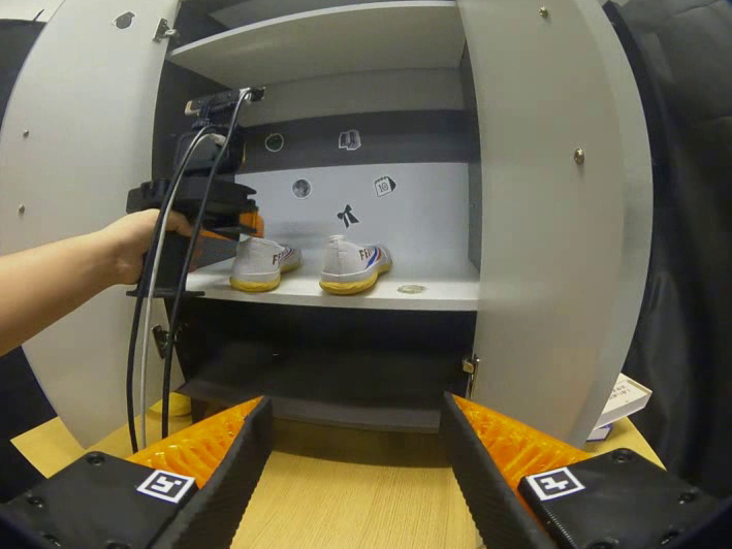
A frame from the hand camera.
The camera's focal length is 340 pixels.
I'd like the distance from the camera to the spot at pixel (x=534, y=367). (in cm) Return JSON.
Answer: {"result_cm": 18.3}
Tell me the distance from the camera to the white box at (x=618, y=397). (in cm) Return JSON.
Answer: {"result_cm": 42.3}
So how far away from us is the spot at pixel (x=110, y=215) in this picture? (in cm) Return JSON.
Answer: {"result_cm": 33.9}
